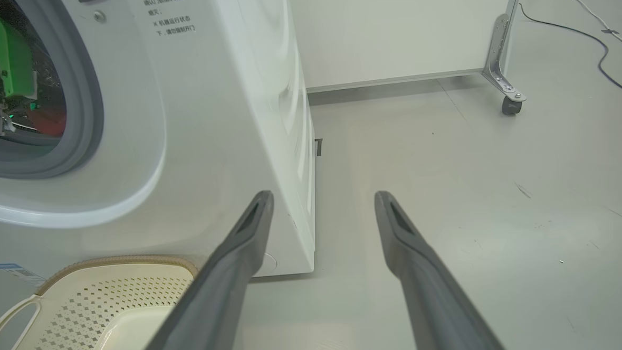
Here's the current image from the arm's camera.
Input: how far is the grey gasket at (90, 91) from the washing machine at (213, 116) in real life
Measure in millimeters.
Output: Approximately 108 millimeters.
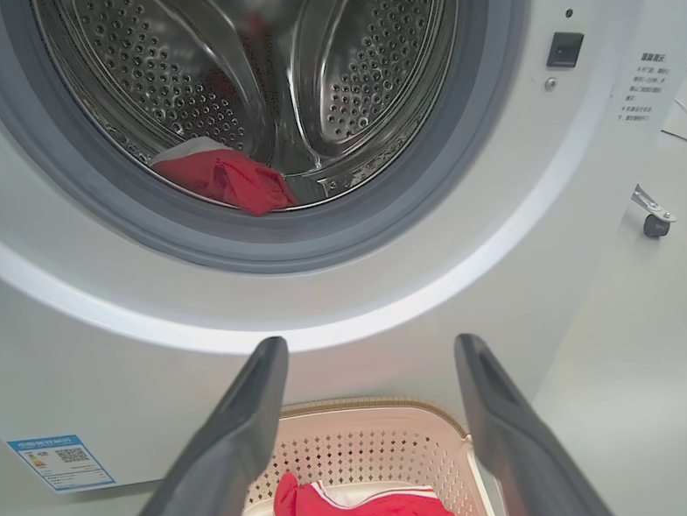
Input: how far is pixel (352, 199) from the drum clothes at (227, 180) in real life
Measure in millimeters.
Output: Approximately 104 millimeters.
